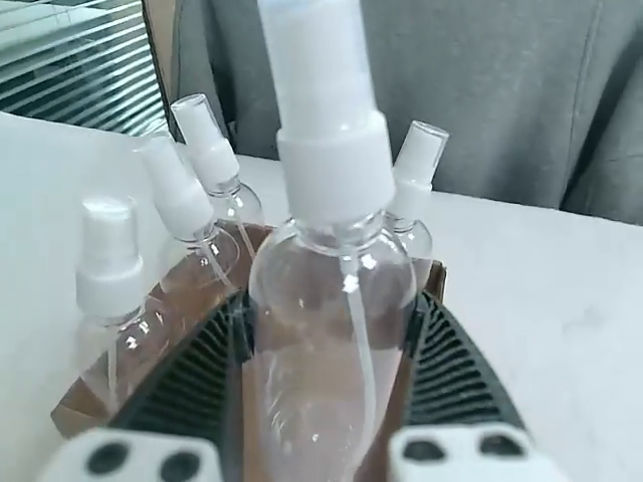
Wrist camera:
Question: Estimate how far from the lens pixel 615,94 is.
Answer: approx. 39.9 centimetres

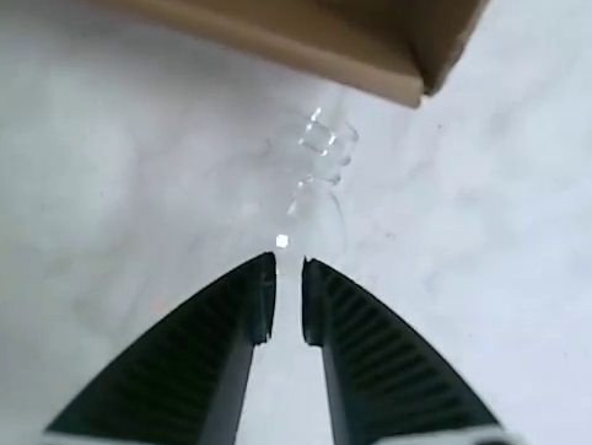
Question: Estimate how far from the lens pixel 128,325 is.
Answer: approx. 18.8 centimetres

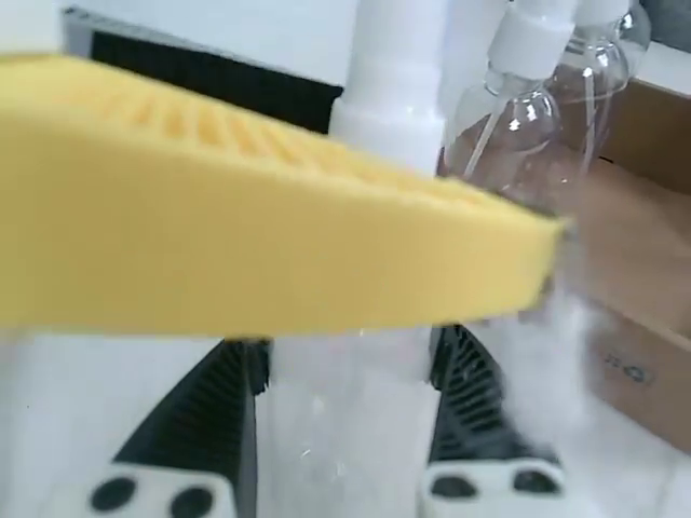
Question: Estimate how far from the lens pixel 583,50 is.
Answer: approx. 19.6 centimetres

